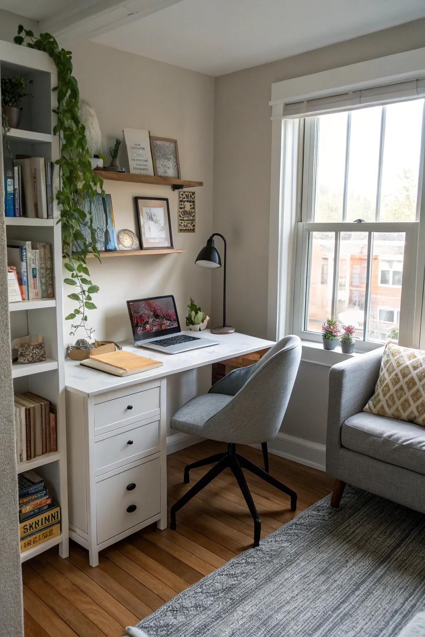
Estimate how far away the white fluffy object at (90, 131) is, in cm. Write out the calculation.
Edges: (83, 99), (98, 154)
Actual span ≈ 27.6 cm
Span in the image = √((98 − 83)² + (154 − 99)²) = 57 px
Focal length ≈ 530 px
Depth = focal length × actual span / span in the image = 530 × 27.6 / 57 = 256.6 cm
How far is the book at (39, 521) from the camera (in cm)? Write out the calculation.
Edges: (19, 532), (60, 512)
Actual span ≈ 18.9 cm
Span in the image = √((60 − 19)² + (532 − 512)²) = 46 px
Depth = focal length × actual span / span in the image = 530 × 18.9 / 46 = 217.8 cm
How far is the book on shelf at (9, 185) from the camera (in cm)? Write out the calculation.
Edges: (8, 159), (9, 217)
Actual span ≈ 22.7 cm
Span in the image = √((9 − 8)² + (217 − 159)²) = 58 px
Depth = focal length × actual span / span in the image = 530 × 22.7 / 58 = 207.4 cm
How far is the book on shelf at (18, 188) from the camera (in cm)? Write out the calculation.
Edges: (17, 165), (18, 217)
Actual span ≈ 20.4 cm
Span in the image = √((18 − 17)² + (217 − 165)²) = 52 px
Depth = focal length × actual span / span in the image = 530 × 20.4 / 52 = 207.9 cm
